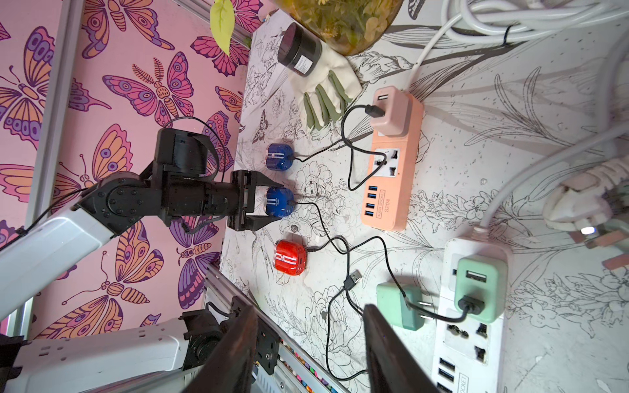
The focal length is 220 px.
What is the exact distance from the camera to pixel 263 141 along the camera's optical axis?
1.882 feet

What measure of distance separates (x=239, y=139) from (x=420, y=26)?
531 mm

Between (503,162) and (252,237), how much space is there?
494 millimetres

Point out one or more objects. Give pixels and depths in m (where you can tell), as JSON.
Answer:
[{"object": "pink adapter", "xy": [389, 112], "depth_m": 0.233}, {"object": "unplugged green adapter", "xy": [395, 306], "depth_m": 0.254}, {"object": "blue shaver", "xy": [279, 201], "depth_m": 0.430}, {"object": "orange strip", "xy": [391, 176], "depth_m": 0.273}, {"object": "black cable", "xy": [305, 203]}, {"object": "loose USB plug", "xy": [355, 276], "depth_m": 0.325}]

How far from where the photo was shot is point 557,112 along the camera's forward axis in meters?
0.197

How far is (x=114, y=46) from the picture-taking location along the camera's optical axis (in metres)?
0.554

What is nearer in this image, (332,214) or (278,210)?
(332,214)

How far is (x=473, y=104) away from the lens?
0.801ft

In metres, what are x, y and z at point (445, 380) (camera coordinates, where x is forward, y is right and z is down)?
(0.210, 0.130, 0.167)

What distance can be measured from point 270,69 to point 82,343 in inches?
24.30

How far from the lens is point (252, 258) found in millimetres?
549

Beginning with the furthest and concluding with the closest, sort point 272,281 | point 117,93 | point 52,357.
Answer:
1. point 117,93
2. point 272,281
3. point 52,357

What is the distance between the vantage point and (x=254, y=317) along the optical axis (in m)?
0.093

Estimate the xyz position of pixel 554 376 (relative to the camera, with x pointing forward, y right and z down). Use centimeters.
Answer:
(18.2, 20.2, 14.1)

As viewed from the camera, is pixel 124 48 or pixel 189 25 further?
pixel 189 25

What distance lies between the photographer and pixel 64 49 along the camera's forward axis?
48.0 centimetres

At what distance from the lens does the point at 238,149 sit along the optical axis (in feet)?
2.241
